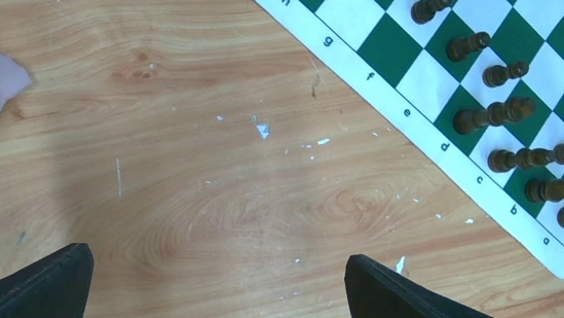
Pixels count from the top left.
the chessboard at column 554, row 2 depth (from camera): 33.0 cm
lateral correction for the chessboard: Right
